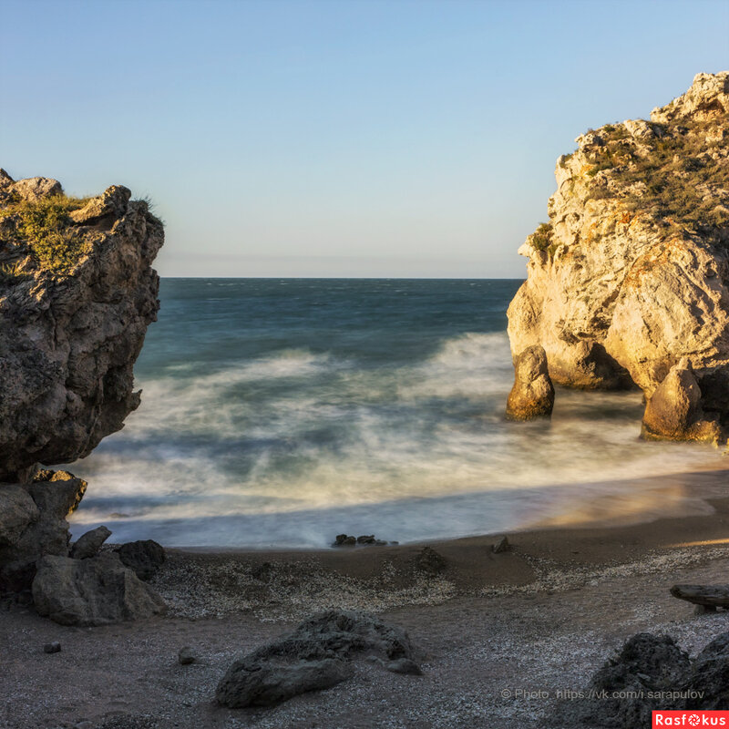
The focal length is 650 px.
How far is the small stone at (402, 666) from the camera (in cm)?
598.4
